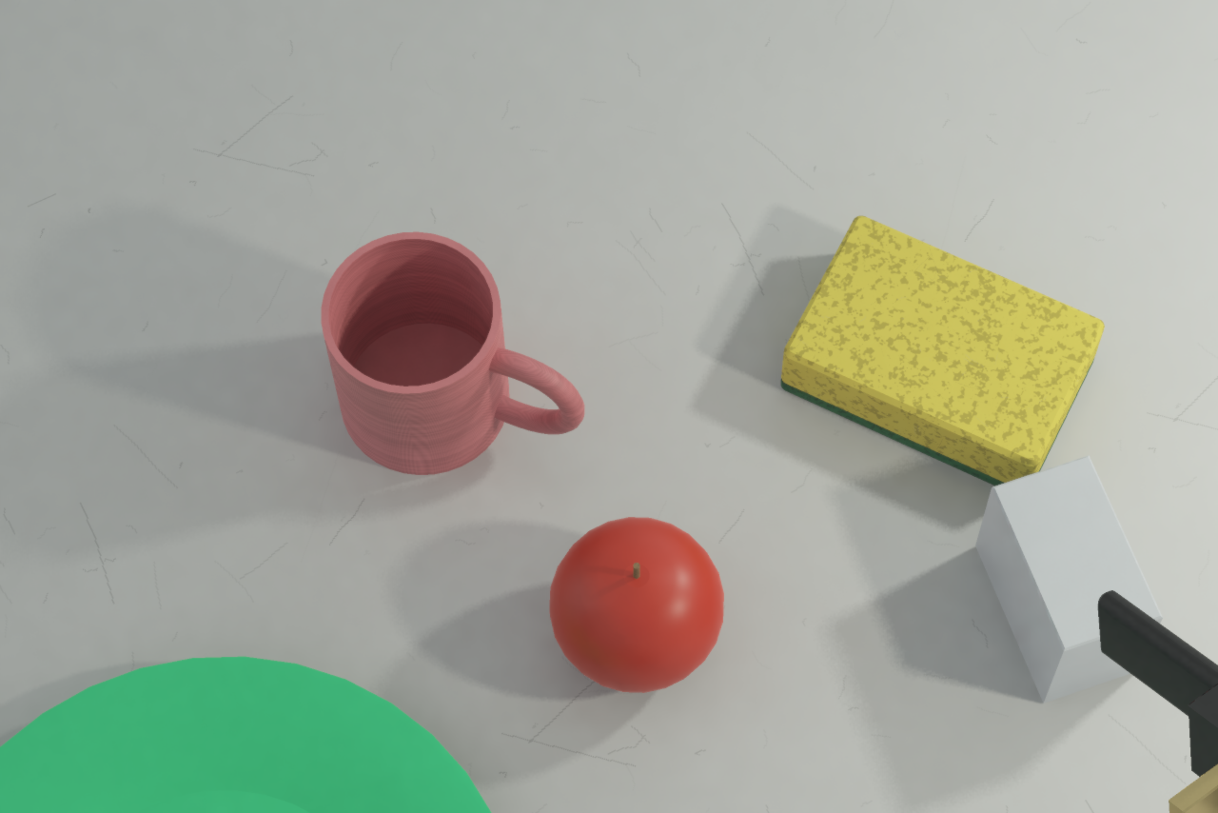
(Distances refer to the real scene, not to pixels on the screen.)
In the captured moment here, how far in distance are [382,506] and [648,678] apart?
0.465ft

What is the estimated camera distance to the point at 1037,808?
1.11 metres

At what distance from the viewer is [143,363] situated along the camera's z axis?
1.19 metres

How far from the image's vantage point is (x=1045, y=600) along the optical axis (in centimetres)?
108.1

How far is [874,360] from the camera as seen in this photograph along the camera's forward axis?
1152 mm

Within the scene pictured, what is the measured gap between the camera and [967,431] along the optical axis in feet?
3.74

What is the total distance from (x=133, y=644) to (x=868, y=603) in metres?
0.29

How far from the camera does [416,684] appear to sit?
3.721ft

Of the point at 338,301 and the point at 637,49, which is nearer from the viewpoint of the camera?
the point at 338,301

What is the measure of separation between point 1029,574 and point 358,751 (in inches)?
10.34

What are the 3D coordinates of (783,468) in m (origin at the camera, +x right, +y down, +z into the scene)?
(0.070, 0.025, 1.170)

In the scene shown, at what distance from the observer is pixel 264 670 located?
3.673ft

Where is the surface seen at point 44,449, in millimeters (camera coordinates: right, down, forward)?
(-228, 18, 1177)

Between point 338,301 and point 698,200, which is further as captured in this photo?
point 698,200

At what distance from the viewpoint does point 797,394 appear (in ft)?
3.87

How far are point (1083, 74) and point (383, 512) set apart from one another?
1.165ft

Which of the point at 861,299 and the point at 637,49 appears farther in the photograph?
the point at 637,49
